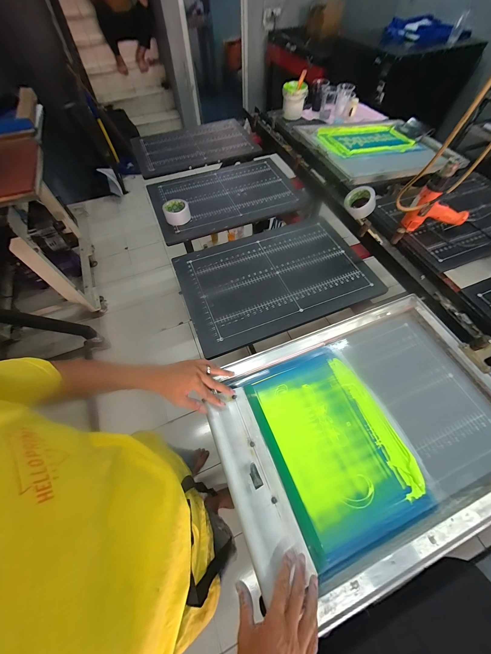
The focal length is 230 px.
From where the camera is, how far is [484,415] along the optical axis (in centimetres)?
52.3

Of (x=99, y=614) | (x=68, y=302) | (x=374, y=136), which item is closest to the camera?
(x=99, y=614)

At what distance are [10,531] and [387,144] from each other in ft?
5.203

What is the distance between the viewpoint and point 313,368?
0.590 meters

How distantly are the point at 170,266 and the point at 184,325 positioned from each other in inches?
23.29

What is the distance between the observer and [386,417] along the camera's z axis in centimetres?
52.2

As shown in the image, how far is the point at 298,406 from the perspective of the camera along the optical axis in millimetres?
540

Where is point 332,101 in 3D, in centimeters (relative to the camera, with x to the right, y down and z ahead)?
(44.8, -116.5, 117.8)

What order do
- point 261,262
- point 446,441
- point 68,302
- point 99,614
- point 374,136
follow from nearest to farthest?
point 99,614
point 446,441
point 261,262
point 374,136
point 68,302

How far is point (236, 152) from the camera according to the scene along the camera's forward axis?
1.081 meters

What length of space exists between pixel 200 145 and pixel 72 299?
1.099 meters

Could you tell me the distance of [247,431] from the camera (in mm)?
487

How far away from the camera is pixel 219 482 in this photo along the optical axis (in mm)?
1117

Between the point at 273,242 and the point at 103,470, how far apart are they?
2.496 feet

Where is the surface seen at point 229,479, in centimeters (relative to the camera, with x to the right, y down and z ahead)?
(-3.1, 28.4, 42.5)

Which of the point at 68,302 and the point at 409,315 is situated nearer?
the point at 409,315

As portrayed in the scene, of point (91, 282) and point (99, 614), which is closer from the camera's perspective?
point (99, 614)

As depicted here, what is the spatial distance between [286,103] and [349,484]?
5.314 feet

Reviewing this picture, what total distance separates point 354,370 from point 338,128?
115.0 centimetres

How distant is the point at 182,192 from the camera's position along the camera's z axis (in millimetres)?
943

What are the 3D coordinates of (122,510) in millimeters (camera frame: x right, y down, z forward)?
(-138, 206, 256)

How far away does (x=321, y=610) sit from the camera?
14.34 inches

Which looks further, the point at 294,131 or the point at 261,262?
the point at 294,131
